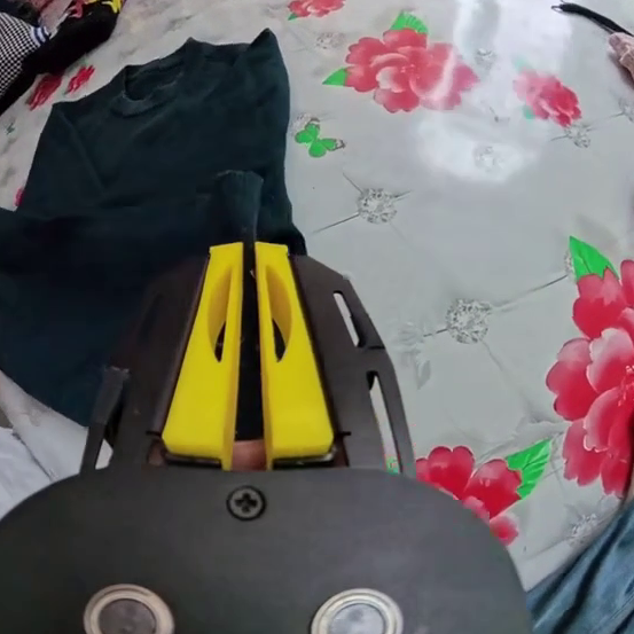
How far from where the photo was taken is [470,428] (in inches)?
8.71

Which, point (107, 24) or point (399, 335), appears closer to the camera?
point (399, 335)

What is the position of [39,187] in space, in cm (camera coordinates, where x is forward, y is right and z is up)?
(30.8, -38.3, 17.0)

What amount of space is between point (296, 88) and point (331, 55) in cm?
6.1

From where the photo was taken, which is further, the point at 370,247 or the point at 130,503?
the point at 370,247

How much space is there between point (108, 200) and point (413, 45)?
38.0 cm

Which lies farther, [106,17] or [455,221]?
[106,17]

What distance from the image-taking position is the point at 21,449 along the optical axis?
264mm

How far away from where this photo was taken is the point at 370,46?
269 millimetres

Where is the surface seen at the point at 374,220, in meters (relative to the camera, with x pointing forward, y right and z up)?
(0.248, 0.047, 0.074)

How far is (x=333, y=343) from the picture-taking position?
84mm

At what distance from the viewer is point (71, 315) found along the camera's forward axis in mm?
257

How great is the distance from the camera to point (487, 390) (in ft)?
0.729

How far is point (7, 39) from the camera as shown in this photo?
304 mm

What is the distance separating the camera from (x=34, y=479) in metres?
0.249

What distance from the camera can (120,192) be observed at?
0.924ft

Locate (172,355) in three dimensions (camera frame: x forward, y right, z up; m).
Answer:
(0.074, -0.035, -0.011)

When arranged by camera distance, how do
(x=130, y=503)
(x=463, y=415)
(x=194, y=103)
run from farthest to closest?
(x=194, y=103) → (x=463, y=415) → (x=130, y=503)

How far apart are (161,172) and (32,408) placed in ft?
1.048

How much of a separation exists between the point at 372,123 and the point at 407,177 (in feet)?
0.209

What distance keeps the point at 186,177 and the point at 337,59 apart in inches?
8.18

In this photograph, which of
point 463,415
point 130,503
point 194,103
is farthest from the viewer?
point 194,103

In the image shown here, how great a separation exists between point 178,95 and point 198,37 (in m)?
0.134
